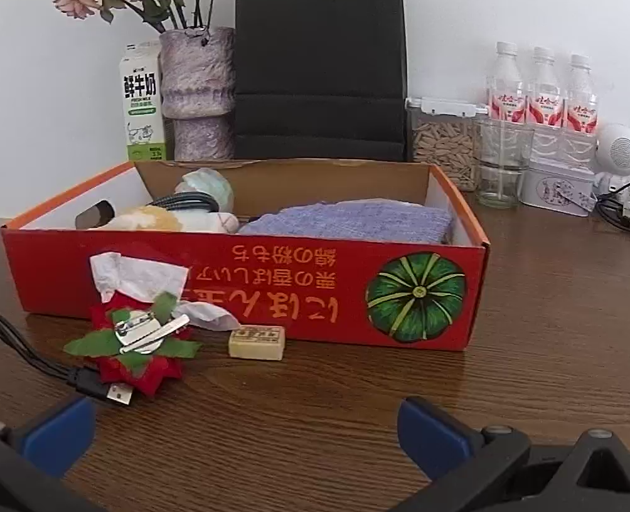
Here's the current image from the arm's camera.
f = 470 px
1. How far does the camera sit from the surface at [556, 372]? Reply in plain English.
The distance between the lens and the surface at [556, 372] is 26.2 centimeters.
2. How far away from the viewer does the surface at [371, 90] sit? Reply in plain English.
In this image, the depth of the surface at [371, 90] is roughly 62.5 centimeters.
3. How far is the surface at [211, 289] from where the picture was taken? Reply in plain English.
The surface at [211, 289] has a depth from the camera of 28.0 centimeters.
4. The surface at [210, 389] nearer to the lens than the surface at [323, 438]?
no
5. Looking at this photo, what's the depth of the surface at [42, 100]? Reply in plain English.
The depth of the surface at [42, 100] is 89.9 centimeters.
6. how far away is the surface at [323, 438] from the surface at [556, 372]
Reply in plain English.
The Euclidean distance from the surface at [556, 372] to the surface at [323, 438] measures 15.9 centimeters.
